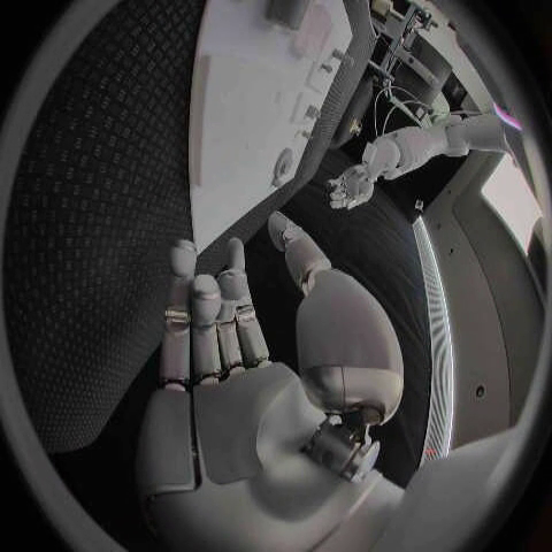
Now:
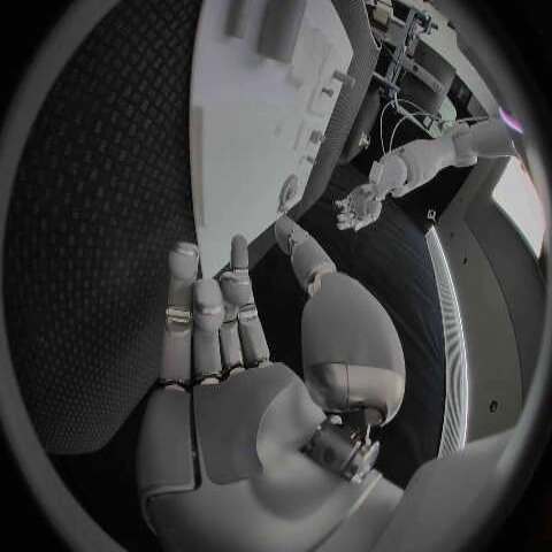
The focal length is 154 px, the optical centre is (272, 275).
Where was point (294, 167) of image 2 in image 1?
[290, 140]
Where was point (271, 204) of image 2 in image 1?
[266, 178]
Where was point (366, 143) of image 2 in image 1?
[357, 130]
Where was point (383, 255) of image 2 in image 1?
[371, 240]
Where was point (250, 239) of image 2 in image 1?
[243, 213]
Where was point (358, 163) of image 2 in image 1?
[348, 150]
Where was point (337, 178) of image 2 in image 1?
[327, 163]
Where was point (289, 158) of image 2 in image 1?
[285, 130]
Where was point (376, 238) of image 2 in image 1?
[365, 223]
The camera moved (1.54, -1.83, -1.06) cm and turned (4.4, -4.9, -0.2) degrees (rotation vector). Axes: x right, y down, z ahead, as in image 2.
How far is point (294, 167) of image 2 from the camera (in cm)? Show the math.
Same point in image 1: (290, 140)
Lens distortion: too large to triangulate
Depth ≈ 31.7 cm
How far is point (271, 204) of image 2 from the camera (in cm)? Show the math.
Same point in image 1: (266, 178)
Lens distortion: too large to triangulate
Depth ≈ 32.8 cm
